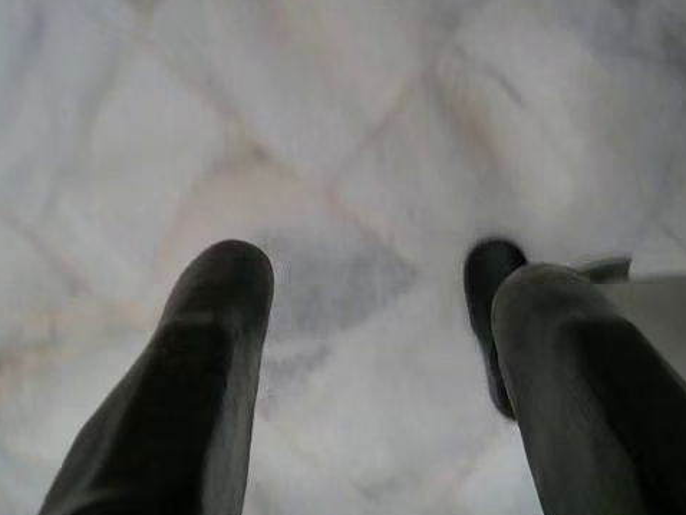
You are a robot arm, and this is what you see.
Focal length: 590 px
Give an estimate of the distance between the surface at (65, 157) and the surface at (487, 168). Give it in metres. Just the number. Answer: 0.473
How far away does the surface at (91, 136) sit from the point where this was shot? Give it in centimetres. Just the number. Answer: 66.0
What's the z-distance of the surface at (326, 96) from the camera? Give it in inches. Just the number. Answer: 24.9
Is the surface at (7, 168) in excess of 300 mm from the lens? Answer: Yep.
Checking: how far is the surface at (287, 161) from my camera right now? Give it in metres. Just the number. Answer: 0.642
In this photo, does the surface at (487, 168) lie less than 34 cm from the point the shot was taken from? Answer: Nope.
